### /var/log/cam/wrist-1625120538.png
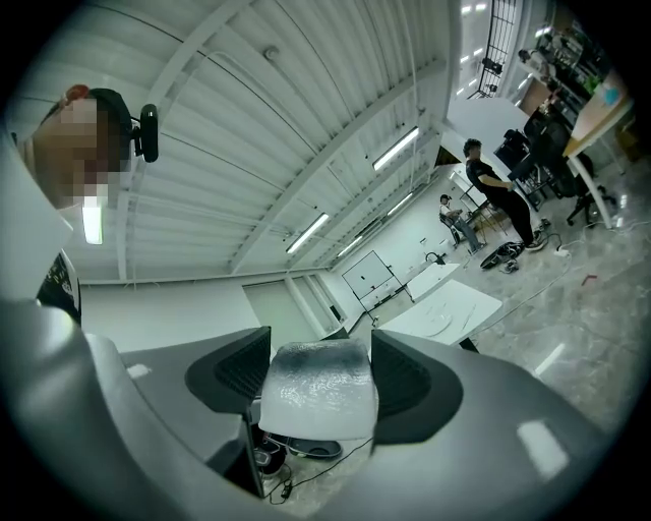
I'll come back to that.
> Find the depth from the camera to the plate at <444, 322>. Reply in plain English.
The plate at <444, 322> is at a depth of 1.9 ft.
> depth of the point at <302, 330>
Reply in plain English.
Looking through the camera, the point at <302, 330> is about 12.8 ft away.
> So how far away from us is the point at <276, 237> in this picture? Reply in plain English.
In camera coordinates, the point at <276, 237> has a depth of 10.6 ft.
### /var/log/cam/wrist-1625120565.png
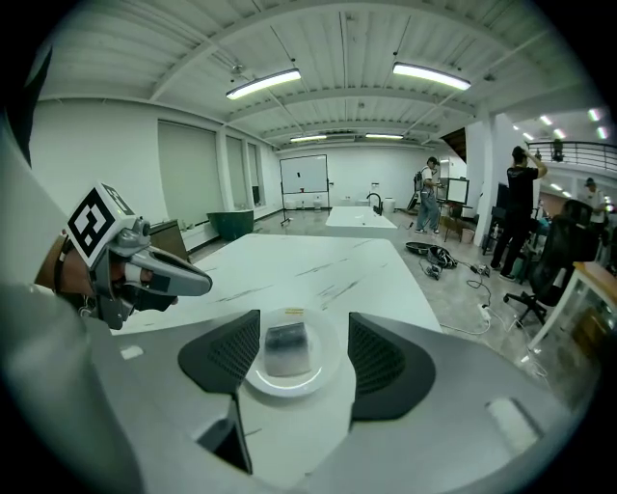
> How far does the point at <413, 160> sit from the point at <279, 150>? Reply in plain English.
Measured point to point, the point at <279, 150> and the point at <413, 160> are 17.1 ft apart.
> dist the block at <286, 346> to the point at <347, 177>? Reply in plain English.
The actual distance between the block at <286, 346> and the point at <347, 177> is close to 19.3 ft.
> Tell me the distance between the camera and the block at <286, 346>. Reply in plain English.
The block at <286, 346> sits 0.6 ft from the camera.
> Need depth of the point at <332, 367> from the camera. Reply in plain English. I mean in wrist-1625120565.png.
From the lens, the point at <332, 367> is about 0.5 ft away.
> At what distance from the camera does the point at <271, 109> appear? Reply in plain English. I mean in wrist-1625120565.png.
The depth of the point at <271, 109> is 7.9 ft.
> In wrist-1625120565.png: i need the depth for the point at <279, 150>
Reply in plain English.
The camera is separated from the point at <279, 150> by 16.9 ft.
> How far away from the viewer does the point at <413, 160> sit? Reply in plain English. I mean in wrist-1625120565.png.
The z-distance from the camera to the point at <413, 160> is 14.3 ft.
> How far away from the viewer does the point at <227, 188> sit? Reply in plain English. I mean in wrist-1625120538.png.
The z-distance from the camera to the point at <227, 188> is 5.4 ft.
